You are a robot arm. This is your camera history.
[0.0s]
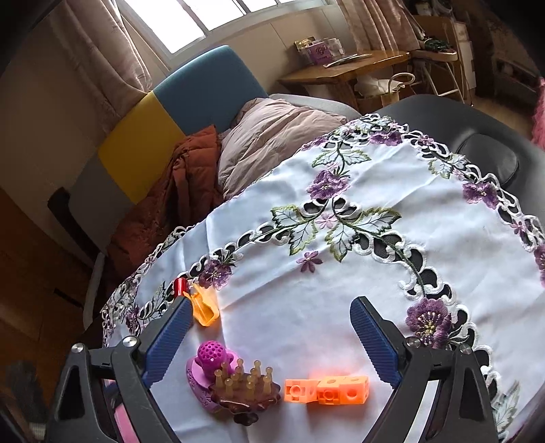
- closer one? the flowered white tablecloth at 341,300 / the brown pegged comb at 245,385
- The brown pegged comb, I think.
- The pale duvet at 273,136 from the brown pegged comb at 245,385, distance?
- I'd say 49.2 cm.
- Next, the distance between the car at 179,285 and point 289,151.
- Close to 35.2 cm.
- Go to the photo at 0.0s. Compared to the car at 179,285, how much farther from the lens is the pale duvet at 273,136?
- by 17.3 cm
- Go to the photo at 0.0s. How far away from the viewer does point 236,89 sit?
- It's 68.1 cm away.
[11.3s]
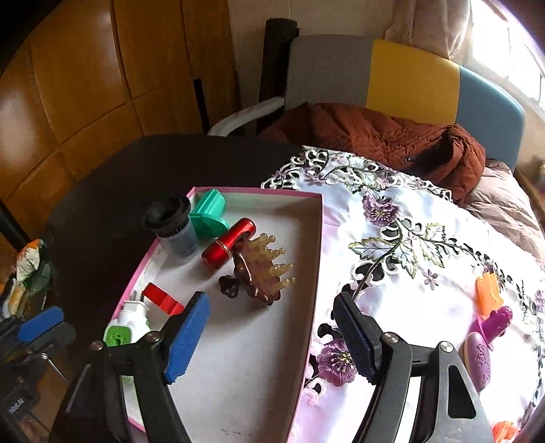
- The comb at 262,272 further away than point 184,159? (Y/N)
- N.
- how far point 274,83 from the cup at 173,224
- Straight line: 100.9 cm.
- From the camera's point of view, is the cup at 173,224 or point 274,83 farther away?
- I'd go with point 274,83.
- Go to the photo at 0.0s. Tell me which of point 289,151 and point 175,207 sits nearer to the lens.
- Point 289,151, I think.
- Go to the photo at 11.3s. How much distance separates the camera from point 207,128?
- Point 207,128 sits about 108.7 cm away.
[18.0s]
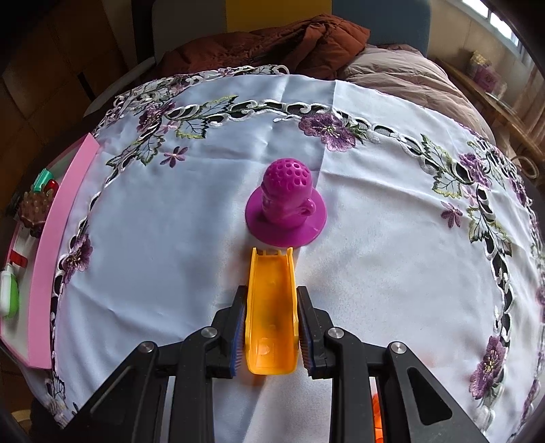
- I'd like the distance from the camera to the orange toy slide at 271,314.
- Estimated at 10.4 cm.
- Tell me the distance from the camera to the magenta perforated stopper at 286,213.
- The camera is 12.1 cm from the magenta perforated stopper at 286,213.
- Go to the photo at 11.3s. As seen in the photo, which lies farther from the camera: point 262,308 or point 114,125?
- Point 114,125 is further away.
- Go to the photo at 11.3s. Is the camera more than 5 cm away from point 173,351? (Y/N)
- Y.
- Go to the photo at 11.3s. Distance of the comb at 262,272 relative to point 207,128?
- 120.5 cm
